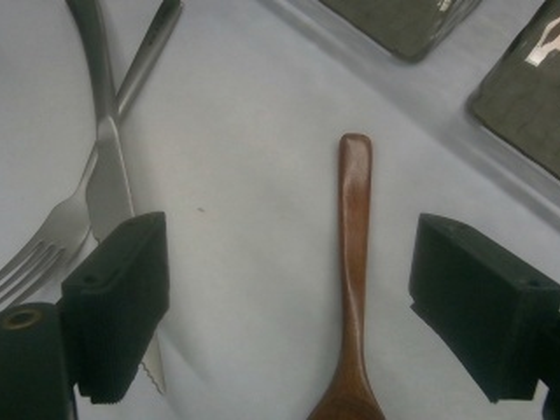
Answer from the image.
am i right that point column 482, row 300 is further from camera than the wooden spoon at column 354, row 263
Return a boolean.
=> false
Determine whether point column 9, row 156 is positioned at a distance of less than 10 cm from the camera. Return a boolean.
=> false
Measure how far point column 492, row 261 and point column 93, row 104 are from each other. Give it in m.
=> 0.201 m
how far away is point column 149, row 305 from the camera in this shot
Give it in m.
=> 0.083 m
